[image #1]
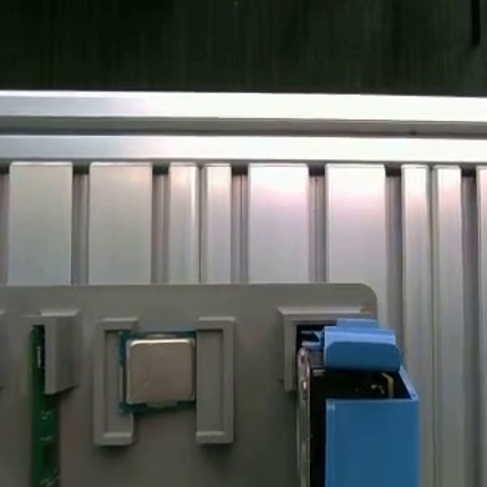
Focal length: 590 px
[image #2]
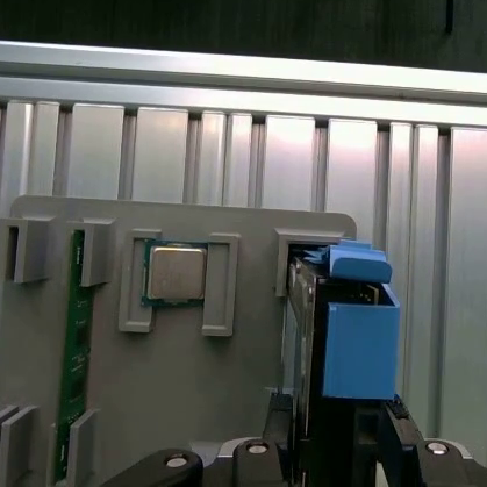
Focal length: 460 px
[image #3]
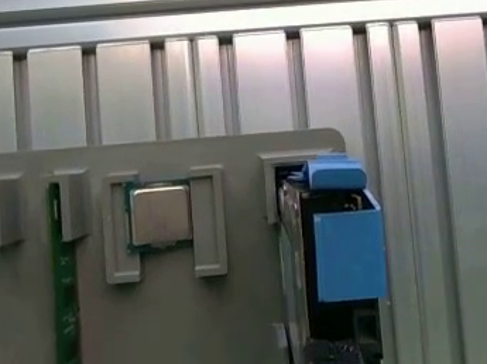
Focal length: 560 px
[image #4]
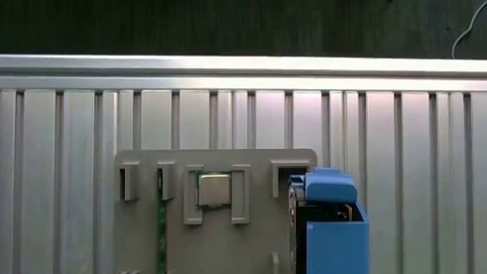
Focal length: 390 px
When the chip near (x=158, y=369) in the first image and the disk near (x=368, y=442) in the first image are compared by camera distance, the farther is the chip.
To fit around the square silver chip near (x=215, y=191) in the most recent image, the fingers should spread 31 millimetres.
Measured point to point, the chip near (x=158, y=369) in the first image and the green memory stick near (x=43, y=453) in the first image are 62 millimetres apart.
